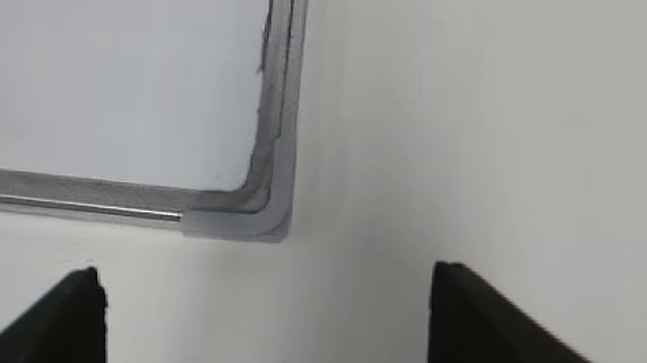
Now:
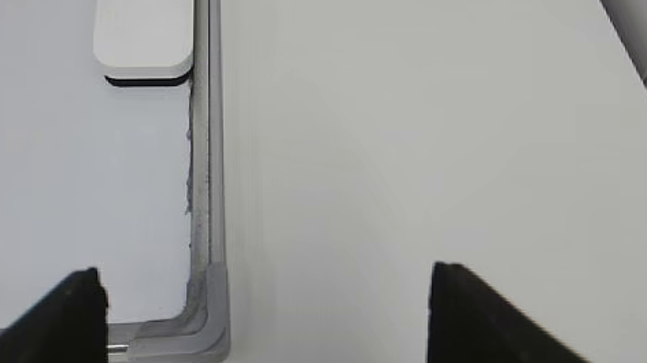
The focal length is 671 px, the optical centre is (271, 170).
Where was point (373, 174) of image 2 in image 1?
[479, 49]
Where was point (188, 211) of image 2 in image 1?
[260, 69]
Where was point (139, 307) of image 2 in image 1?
[195, 171]
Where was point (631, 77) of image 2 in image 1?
out of view
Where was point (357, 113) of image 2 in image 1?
out of view
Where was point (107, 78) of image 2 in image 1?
out of view
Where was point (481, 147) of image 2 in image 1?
[616, 31]
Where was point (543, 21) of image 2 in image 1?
out of view
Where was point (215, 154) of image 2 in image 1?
[299, 1]
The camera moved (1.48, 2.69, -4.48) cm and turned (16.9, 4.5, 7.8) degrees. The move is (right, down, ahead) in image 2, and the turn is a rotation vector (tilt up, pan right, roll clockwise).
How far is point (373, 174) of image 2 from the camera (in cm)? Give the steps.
Match in image 1: (479, 49)
Lens distortion: small
With the camera's turn undone = (479, 49) rotated by (-16.9, -4.5, -7.8) degrees = (415, 226)
Disparity in y = 226 − 174 = 52 px
Pixels from centre = 226 − 170 = 56 px
Depth = (focal length × move down − pixels from centre × move ahead) / disparity = (671 × 2.69 − 56 × (-4.48)) / 52 = (1804.99 − (-250.88)) / 52 = 2055.87 / 52 = 39.5 cm
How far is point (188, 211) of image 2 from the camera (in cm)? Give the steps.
Match in image 1: (260, 69)
Lens distortion: small
With the camera's turn undone = (260, 69) rotated by (-16.9, -4.5, -7.8) degrees = (207, 274)
Disparity in y = 274 − 211 = 63 px
Pixels from centre = 274 − 170 = 104 px
Depth = (focal length × move down − pixels from centre × move ahead) / disparity = (671 × 2.69 − 104 × (-4.48)) / 63 = (1804.99 − (-465.92)) / 63 = 2270.91 / 63 = 36.0 cm
